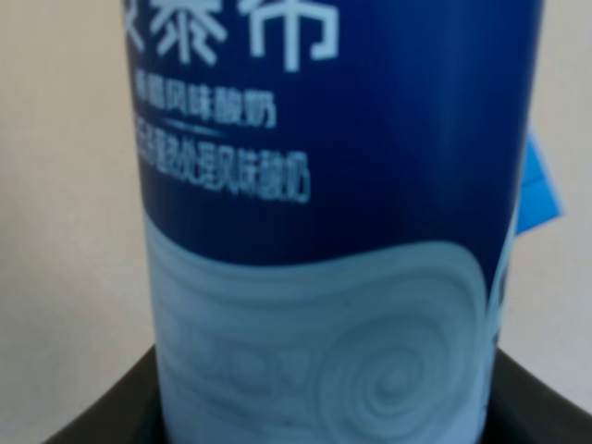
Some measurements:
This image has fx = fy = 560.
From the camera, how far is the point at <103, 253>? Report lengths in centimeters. Roughly 26.7 cm
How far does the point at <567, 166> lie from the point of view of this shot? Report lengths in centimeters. Roughly 29.0 cm
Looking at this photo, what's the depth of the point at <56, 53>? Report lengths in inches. Roughly 10.2 in
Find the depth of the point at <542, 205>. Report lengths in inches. Roughly 9.4 in
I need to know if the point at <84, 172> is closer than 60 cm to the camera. Yep
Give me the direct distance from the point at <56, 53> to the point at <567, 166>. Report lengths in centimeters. Roughly 25.3 cm
